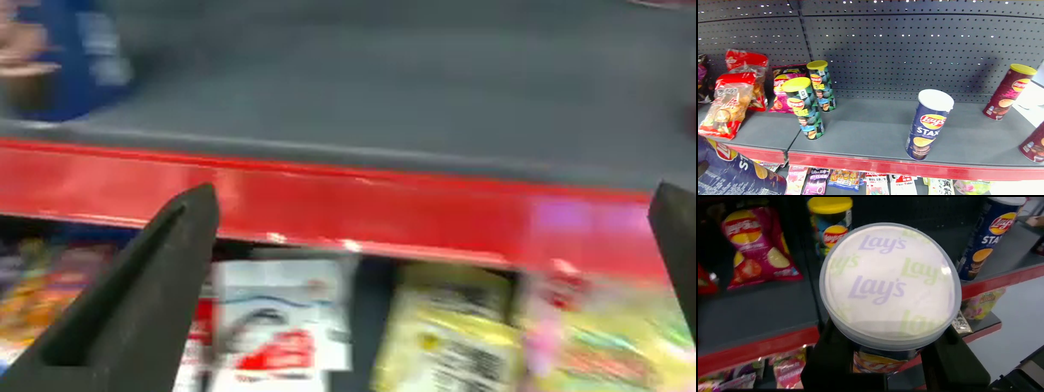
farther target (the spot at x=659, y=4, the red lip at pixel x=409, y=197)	the spot at x=659, y=4
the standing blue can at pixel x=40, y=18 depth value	10.2 inches
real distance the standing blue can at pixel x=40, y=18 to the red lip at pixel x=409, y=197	7.1 inches
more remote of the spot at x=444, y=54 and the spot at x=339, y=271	the spot at x=339, y=271
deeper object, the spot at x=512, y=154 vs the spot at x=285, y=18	the spot at x=285, y=18
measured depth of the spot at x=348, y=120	11.1 inches
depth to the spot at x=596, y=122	10.5 inches
